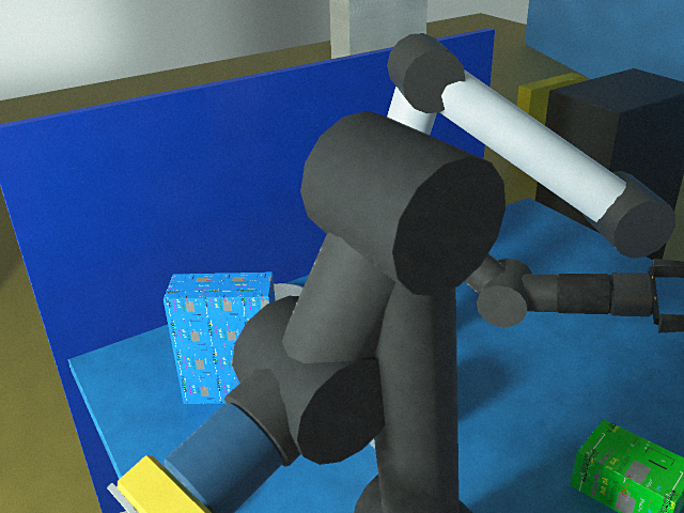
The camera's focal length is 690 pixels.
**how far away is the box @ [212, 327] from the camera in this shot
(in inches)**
Looks like 39.4 inches.

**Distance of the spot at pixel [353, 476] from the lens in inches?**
The depth is 37.4 inches.

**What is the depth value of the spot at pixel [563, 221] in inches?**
The spot at pixel [563, 221] sits about 60.9 inches away.

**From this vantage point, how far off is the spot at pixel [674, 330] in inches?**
The depth is 36.0 inches.

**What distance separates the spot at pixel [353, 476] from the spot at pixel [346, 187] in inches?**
~22.9 inches

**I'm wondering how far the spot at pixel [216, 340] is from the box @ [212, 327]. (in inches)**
Just about 0.9 inches.

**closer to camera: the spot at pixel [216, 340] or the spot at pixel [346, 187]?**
That's the spot at pixel [346, 187].

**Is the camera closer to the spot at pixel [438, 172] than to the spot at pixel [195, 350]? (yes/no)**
yes

